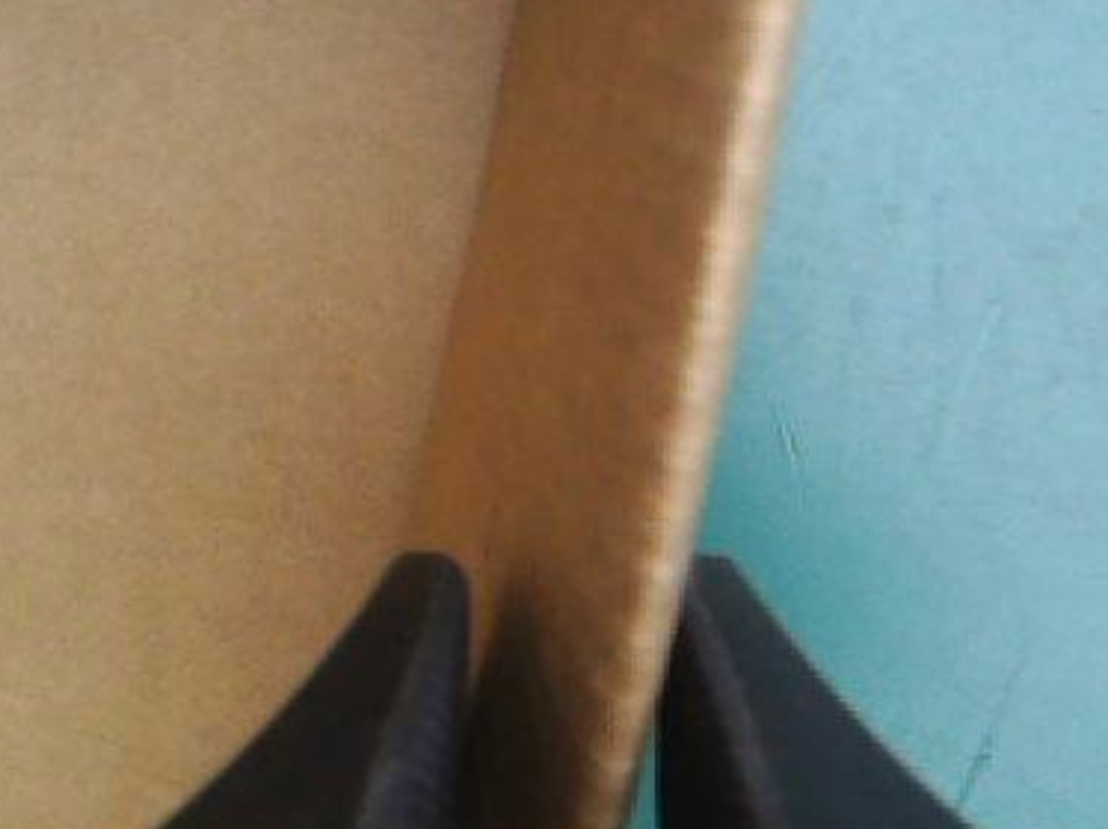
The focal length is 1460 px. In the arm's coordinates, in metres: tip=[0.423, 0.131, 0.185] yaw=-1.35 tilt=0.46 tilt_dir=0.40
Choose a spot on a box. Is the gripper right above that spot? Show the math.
Box: at (191, 78)
Spot straight below the gripper: (564, 662)
Gap right in the image ≈ -0.060 m
Gap up in the image ≈ 0.067 m
Image right, in the arm's axes = (cos(yaw), sin(yaw)) = (cos(-1.35), sin(-1.35)) = (0.219, -0.976)
Image up, in the arm's axes = (-sin(yaw), cos(yaw)) = (0.976, 0.219)
Move = gap right · image right + gap up · image up = -0.060 · (0.219, -0.976) + 0.067 · (0.976, 0.219) = (0.052, 0.073) m
New position = tip + move = (0.423, 0.131) + (0.052, 0.073) = (0.475, 0.204) m
Distance to move = √(0.052² + 0.073²) = 0.090 m
Lined up (within 0.02 m)? 0.090 ≥ 0.02, so no
